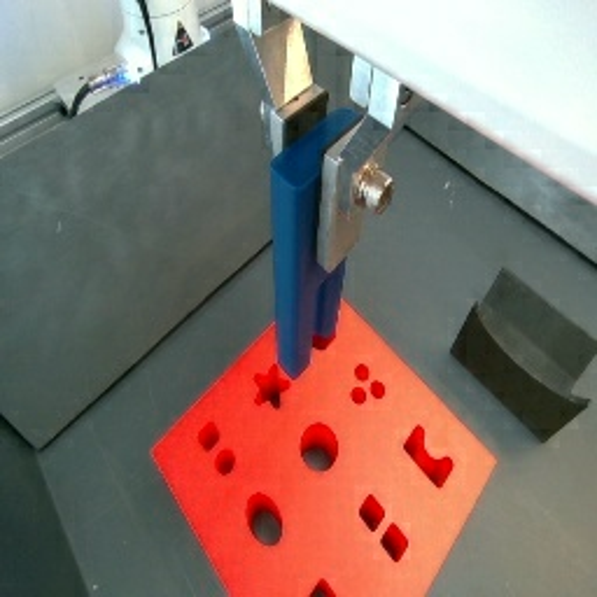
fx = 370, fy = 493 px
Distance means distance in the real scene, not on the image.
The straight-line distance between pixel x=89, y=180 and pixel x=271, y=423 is 28 centimetres.
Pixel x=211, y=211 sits 46 centimetres from the camera.
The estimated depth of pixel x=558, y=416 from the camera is 36 centimetres.
